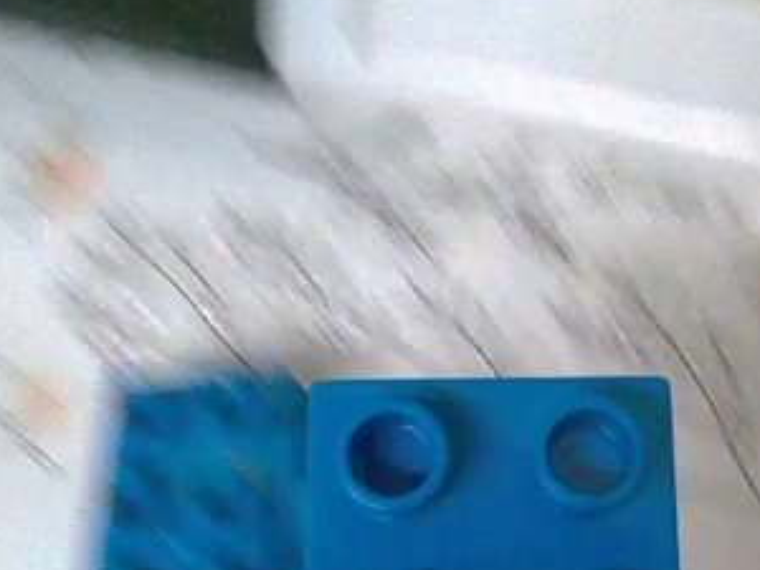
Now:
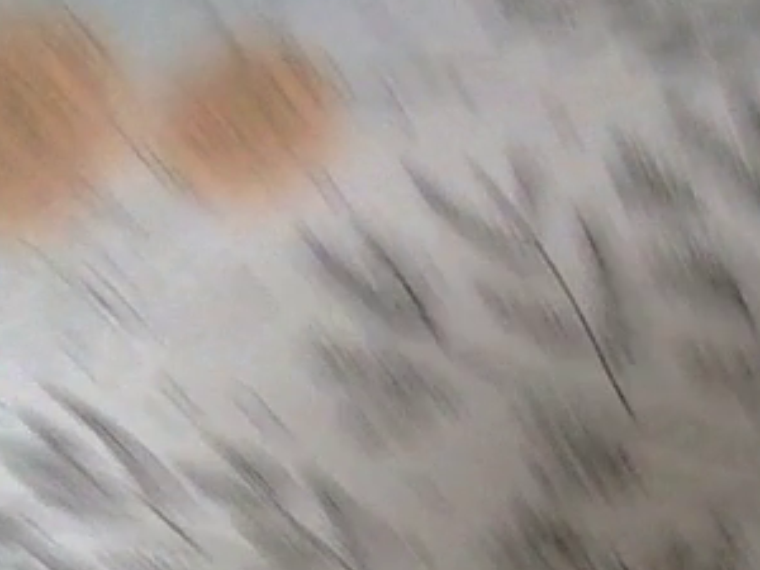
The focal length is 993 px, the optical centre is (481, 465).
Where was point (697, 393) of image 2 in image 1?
out of view
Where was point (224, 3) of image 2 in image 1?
out of view
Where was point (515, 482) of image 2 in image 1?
out of view
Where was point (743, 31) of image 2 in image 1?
out of view
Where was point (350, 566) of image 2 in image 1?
out of view
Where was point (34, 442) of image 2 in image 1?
out of view
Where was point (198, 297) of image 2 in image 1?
out of view
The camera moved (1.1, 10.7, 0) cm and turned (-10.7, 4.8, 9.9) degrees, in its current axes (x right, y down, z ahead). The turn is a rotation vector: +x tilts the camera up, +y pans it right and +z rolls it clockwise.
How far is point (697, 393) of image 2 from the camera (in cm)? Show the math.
Match in image 1: out of view, so can't triangulate
Depth ≈ 14.4 cm
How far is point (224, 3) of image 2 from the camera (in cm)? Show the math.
Match in image 1: out of view, so can't triangulate
Depth ≈ 16.4 cm
